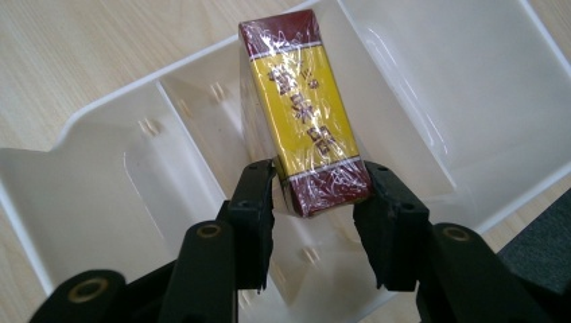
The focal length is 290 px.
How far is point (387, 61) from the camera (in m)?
0.220
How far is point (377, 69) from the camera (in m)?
0.213
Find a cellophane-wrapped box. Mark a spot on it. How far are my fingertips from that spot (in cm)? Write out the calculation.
Where the fingertips would meet: at (308, 178), depth ≈ 11.2 cm
Cellophane-wrapped box: at (306, 115), depth ≈ 8.1 cm
Forward = object depth - fingertip depth = 8.1 - 11.2 = -3.1 cm
Right of the fingertips ≈ -0.3 cm
Down from the fingertips ≈ -1.9 cm
Distance = √(forward² + right² + down²) = √((-3.1)² + (-0.3)² + (-1.9)²) = 3.6 cm
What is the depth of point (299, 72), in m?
0.082
